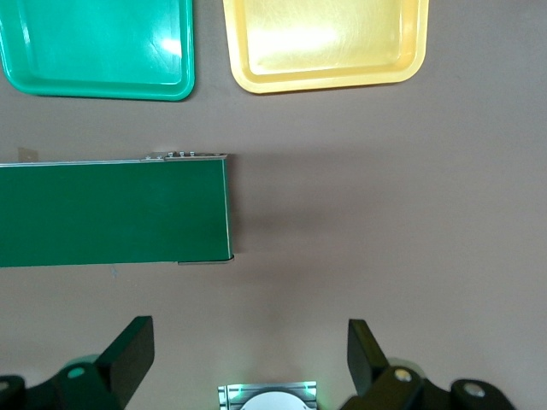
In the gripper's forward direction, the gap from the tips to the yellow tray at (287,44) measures 32.6 cm.
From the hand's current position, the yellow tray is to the right.
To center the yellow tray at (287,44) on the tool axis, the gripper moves 3.1 cm right and 24.9 cm up.
